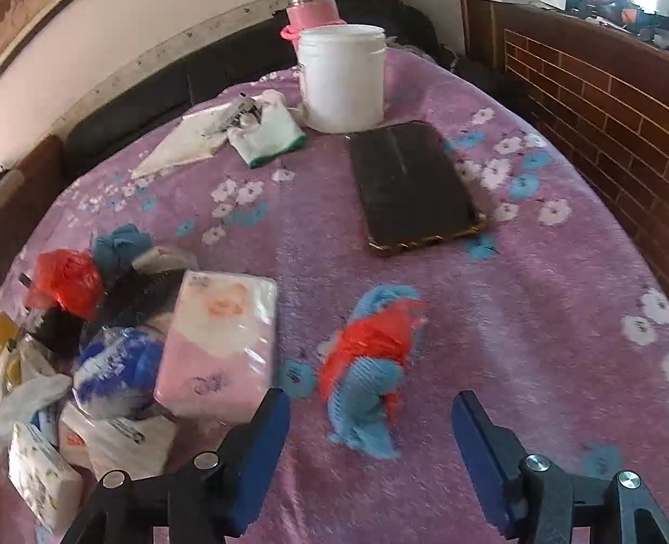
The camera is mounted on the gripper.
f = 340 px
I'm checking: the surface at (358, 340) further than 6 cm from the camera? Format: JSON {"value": true}
